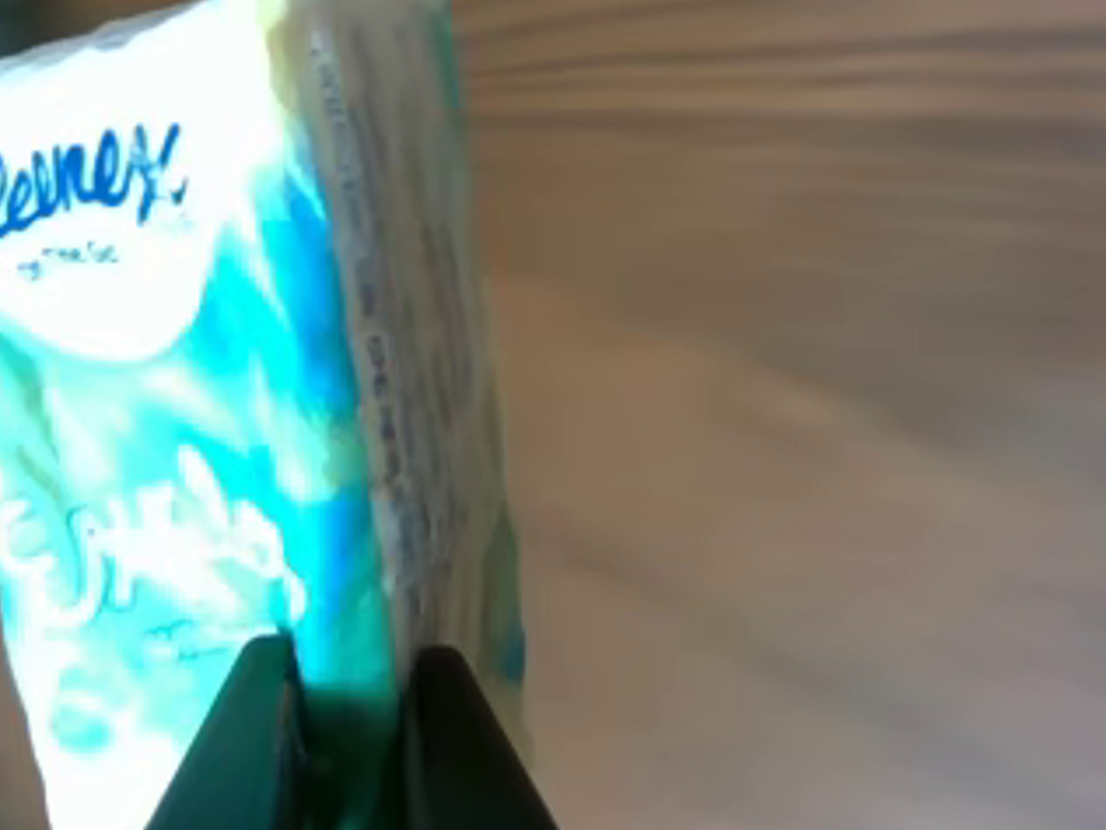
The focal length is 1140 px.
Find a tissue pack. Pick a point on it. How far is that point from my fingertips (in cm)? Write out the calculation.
Where the fingertips would meet: at (382, 703), depth ≈ 9.5 cm
Tissue pack: at (215, 365), depth ≈ 8.4 cm
Ahead = object depth − fingertip depth = 8.4 − 9.5 = -1.1 cm
Right of the fingertips ≈ -1.2 cm
Down from the fingertips ≈ -2.9 cm
Total distance = √(ahead² + right² + down²) = √((-1.1)² + (-1.2)² + (-2.9)²) = 3.3 cm
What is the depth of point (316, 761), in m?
0.071
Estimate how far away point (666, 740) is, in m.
0.345
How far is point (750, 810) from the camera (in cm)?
32.7
